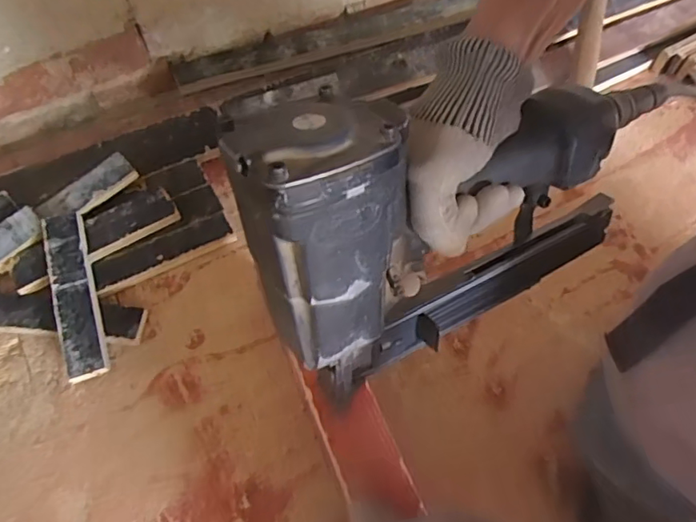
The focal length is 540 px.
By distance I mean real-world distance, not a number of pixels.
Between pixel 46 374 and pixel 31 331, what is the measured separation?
0.043 meters

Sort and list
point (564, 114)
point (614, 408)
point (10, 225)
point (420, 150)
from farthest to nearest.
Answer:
point (10, 225), point (614, 408), point (564, 114), point (420, 150)

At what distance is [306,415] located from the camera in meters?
0.478

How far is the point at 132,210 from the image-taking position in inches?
21.64

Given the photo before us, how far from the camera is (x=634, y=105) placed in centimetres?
39.7

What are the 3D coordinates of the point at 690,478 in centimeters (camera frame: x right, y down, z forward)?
(23.4, 14.8, 36.7)

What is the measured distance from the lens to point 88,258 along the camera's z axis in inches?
20.25

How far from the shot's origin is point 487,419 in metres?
0.489

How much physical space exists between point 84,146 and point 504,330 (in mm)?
499

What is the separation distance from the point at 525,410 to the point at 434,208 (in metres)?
0.282

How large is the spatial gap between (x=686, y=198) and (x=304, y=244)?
561 millimetres

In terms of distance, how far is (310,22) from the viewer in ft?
2.445

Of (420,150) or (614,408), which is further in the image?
(614,408)

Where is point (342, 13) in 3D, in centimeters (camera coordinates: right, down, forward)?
(-0.9, -35.4, 77.0)

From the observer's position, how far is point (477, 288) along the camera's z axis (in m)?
0.428

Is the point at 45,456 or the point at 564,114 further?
the point at 45,456

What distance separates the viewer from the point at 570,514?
17.51 inches

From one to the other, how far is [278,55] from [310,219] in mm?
523

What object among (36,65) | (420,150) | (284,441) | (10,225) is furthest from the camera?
(36,65)

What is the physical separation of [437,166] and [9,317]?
1.392 feet

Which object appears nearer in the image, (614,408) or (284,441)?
(614,408)

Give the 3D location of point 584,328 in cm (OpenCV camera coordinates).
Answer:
(23.5, 6.7, 53.6)

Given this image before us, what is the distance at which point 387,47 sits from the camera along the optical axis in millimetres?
750
